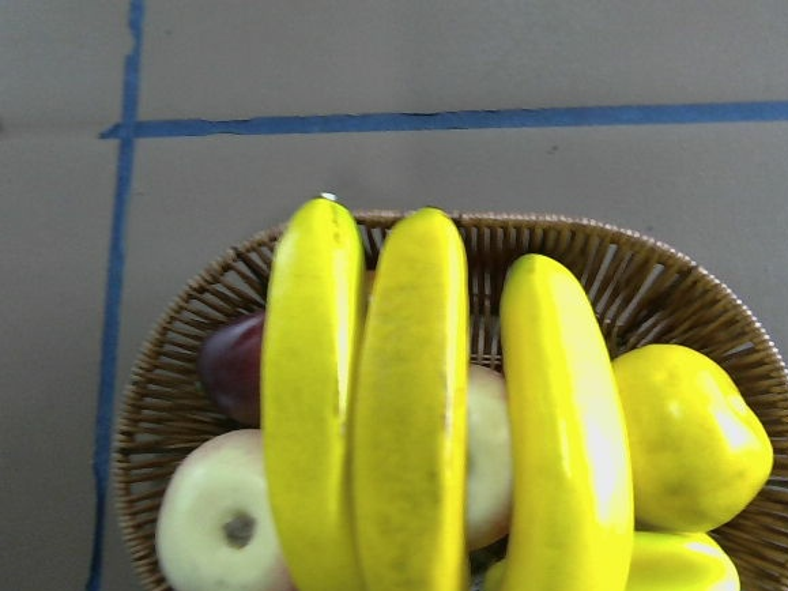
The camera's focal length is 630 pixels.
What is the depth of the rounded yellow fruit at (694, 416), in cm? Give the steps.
True span: about 7.3 cm
Endpoints: (683, 345), (712, 530)
Apparent span = sqrt((712 - 683)^2 + (530 - 345)^2) = 187 px
Depth = focal length * true span / apparent span = 630 * 7.3 / 187 = 24.6 cm
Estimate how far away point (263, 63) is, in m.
0.356
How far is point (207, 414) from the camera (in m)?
0.329
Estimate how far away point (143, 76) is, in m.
0.366
